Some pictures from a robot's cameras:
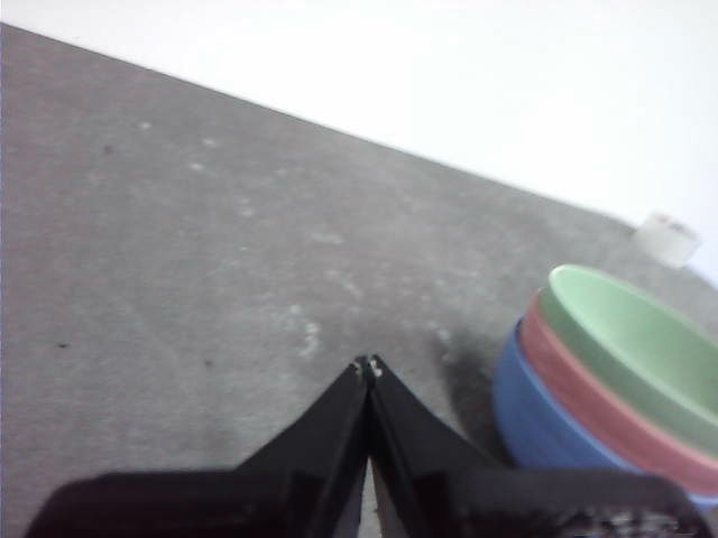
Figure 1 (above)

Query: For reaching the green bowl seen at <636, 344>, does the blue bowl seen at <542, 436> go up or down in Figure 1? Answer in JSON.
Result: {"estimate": "up"}
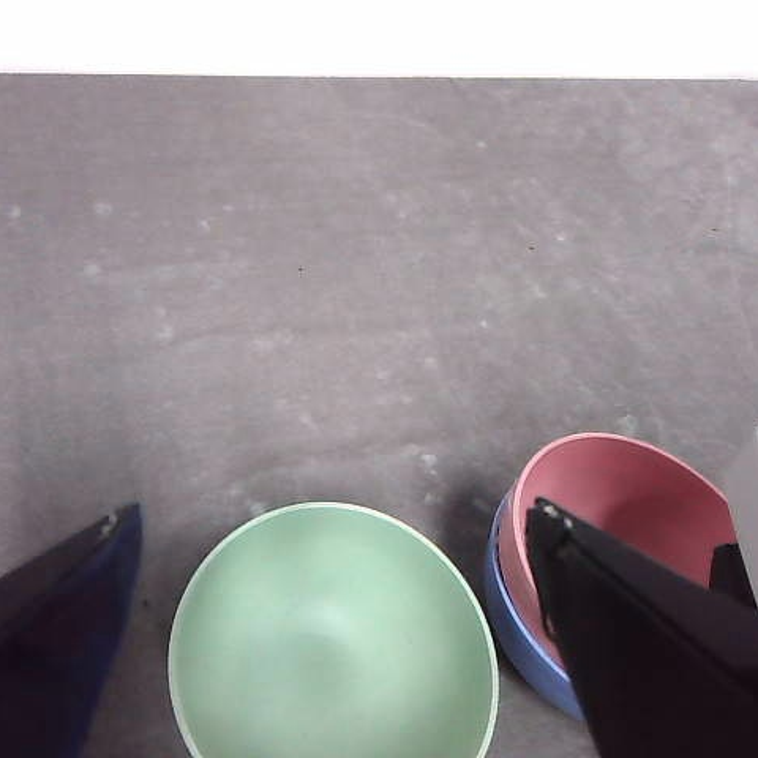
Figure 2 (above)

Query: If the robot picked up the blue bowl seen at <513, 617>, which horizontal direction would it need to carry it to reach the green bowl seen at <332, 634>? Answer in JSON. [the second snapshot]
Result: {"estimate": "left"}
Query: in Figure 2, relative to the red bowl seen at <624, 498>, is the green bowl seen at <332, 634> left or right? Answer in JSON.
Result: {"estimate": "left"}
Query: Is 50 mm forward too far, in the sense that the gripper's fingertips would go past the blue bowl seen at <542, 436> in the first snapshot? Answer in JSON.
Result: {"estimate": false}
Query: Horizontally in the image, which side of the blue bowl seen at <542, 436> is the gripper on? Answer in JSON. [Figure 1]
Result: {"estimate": "left"}
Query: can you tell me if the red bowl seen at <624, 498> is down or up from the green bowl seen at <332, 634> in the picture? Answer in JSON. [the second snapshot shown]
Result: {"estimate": "up"}
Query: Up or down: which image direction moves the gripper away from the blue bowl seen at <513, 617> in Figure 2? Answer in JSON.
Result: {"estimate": "up"}
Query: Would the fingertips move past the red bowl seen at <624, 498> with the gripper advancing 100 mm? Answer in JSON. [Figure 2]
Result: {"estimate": false}
